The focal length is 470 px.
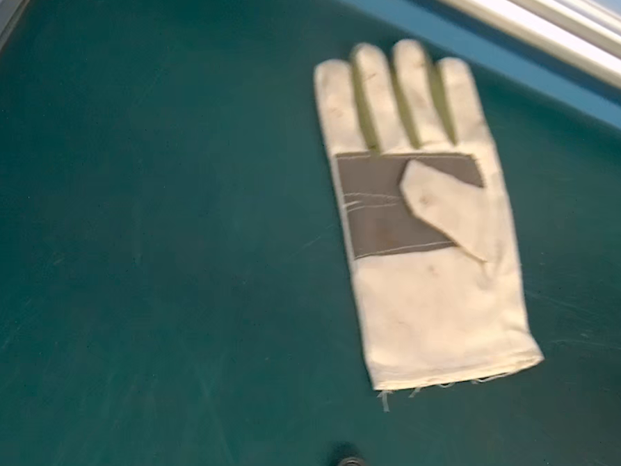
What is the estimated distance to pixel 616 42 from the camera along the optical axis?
34.0 centimetres

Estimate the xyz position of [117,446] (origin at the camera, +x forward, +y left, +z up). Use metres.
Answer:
(0.244, 0.100, -0.106)

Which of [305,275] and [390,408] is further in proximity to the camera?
[305,275]

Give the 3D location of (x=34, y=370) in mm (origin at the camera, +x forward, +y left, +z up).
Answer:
(256, 142, -69)

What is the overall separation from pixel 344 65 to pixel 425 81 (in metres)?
0.064

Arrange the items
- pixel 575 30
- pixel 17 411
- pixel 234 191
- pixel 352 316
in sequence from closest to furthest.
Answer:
pixel 17 411 < pixel 352 316 < pixel 234 191 < pixel 575 30

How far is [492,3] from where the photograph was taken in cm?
35.0

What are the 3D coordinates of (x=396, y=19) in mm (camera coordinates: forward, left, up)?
(414, -74, 158)

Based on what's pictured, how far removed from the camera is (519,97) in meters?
0.406

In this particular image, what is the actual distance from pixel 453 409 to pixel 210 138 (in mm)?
230

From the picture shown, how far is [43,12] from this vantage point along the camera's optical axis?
358 mm

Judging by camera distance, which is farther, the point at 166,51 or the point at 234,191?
the point at 166,51

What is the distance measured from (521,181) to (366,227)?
142 millimetres

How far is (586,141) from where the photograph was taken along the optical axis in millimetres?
400

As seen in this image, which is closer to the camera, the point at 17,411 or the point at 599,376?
the point at 17,411

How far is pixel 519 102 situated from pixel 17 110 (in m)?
0.362

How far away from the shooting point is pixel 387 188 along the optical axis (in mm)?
338

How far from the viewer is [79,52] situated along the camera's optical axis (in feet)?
1.144

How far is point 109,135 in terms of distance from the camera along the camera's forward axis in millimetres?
325

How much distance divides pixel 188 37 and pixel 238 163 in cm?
9.7

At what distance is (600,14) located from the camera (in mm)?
340

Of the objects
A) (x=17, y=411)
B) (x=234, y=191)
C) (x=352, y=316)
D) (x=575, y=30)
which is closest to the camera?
(x=17, y=411)

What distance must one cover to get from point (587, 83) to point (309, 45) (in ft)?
0.766
